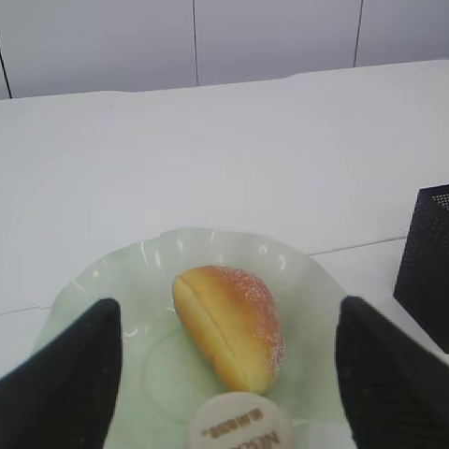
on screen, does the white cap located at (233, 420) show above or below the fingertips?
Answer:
below
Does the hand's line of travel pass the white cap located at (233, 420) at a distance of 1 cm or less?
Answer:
no
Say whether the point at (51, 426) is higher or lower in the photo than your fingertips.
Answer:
lower
